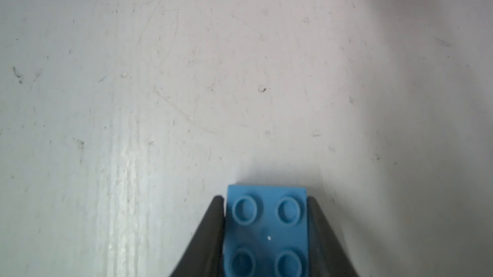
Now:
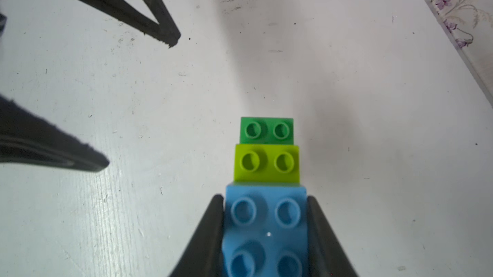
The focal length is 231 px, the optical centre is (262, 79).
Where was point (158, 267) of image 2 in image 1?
out of view
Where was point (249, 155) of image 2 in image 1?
moved
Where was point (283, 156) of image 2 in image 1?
moved
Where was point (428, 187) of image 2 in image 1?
out of view
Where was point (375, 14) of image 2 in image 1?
out of view
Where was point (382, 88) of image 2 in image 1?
out of view
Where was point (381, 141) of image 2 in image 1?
out of view
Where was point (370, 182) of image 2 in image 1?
out of view
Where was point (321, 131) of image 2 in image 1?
out of view
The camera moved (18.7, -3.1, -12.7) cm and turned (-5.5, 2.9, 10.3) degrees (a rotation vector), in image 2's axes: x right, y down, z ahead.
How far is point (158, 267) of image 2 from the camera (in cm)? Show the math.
In image 1: out of view, so can't triangulate
Estimated depth ≈ 21.3 cm
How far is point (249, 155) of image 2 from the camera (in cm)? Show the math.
In image 1: it moved, so can't triangulate
Estimated depth ≈ 8.8 cm
